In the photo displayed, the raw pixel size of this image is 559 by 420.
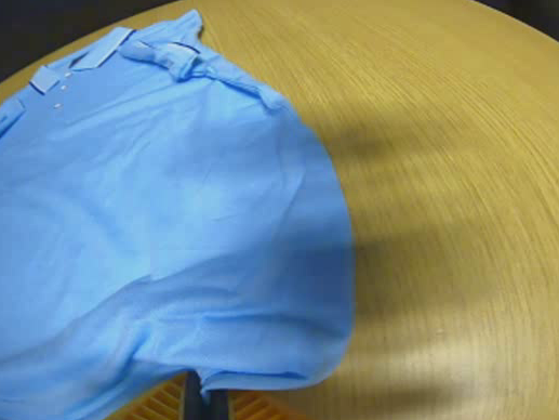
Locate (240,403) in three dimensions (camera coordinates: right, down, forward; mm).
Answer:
(-11, 77, 104)

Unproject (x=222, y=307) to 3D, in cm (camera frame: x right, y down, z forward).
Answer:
(-2.6, 5.3, 15.8)

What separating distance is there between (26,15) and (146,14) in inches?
8.42

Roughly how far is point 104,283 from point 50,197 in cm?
12.0

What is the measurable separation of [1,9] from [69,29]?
0.461ft

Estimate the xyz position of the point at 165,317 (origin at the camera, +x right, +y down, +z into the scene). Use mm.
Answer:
(-55, 61, 157)

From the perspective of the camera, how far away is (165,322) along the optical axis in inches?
6.11

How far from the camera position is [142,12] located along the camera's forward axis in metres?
0.463

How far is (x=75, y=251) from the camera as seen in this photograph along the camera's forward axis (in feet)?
0.665

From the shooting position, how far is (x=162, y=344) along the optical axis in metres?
0.146

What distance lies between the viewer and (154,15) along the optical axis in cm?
42.6

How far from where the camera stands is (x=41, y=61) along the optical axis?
1.549 feet

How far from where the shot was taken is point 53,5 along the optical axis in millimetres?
390

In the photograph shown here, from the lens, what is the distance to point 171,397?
101 millimetres

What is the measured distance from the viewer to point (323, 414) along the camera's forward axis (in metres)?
0.124
